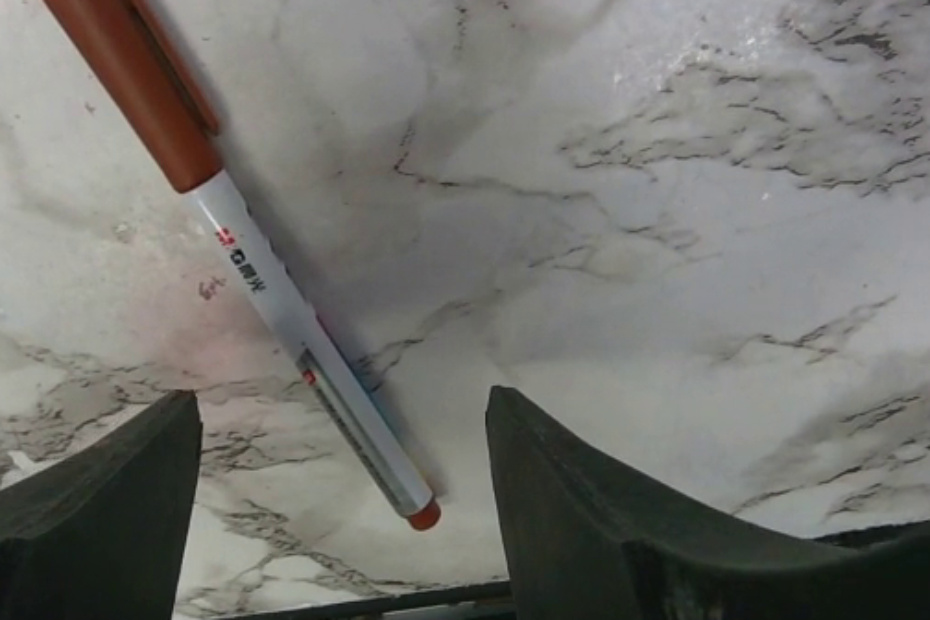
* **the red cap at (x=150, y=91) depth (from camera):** 13 centimeters
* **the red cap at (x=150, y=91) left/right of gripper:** Left
